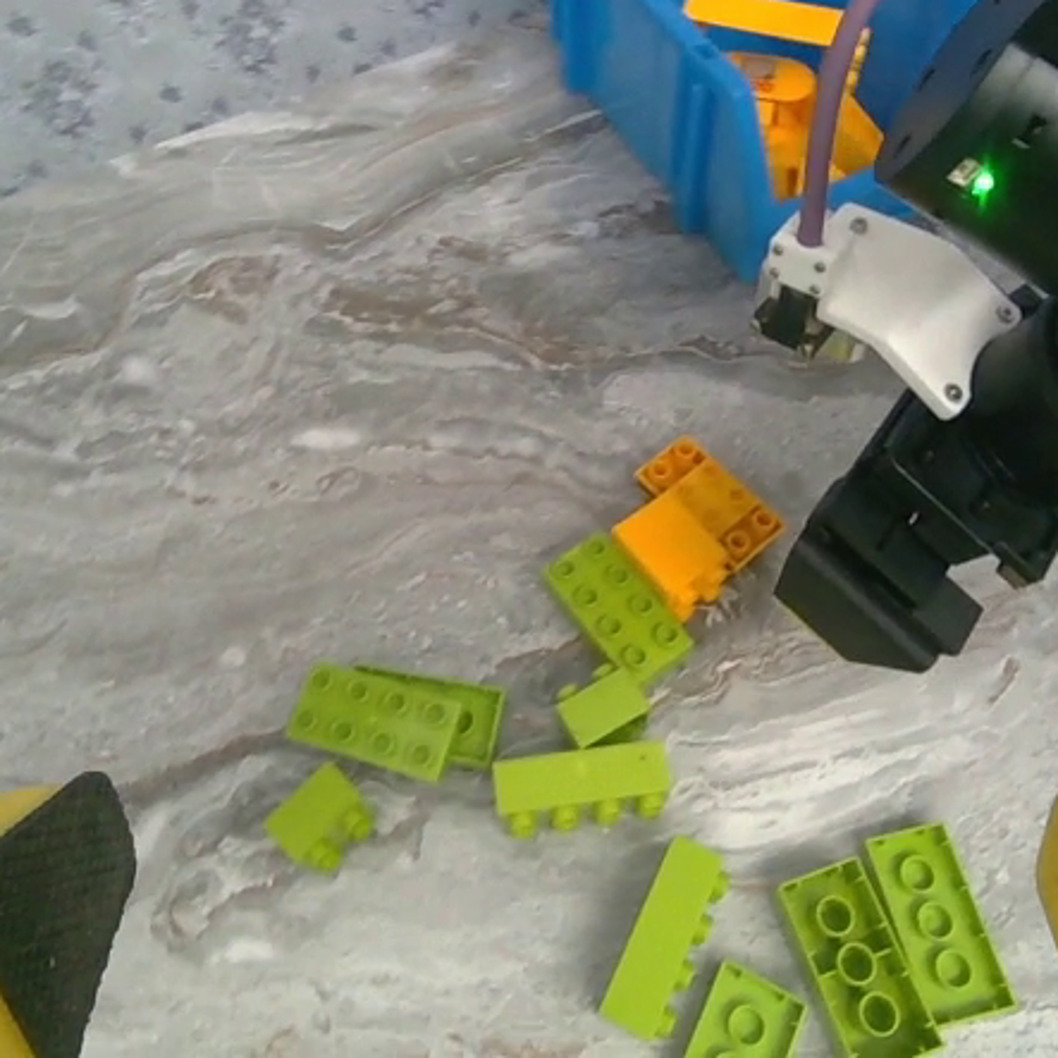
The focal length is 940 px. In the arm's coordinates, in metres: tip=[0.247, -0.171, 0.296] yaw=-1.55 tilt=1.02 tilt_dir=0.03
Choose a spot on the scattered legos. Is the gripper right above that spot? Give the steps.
Scattered legos: at (610, 700)
Spot straight below the gripper: (580, 1015)
Error right in the picture ≈ 0.011 m
Error up in the picture ≈ 0.104 m
Picture right, in the arm's axes = (cos(yaw), sin(yaw)) = (cos(-1.55), sin(-1.55)) = (0.021, -1.000)
Picture up, in the arm's axes = (-sin(yaw), cos(yaw)) = (1.000, 0.021)
Move = error right × picture right + error up × picture up = 0.011 × (0.021, -1.000) + 0.104 × (1.000, 0.021) = (0.104, -0.009) m
Target = tip + move = (0.247, -0.171) + (0.104, -0.009) = (0.351, -0.180) m
Length of the move = √(0.104² + (-0.009)²) = 0.104 m
Lined up (within 0.02 m)? 0.104 ≥ 0.02, so no
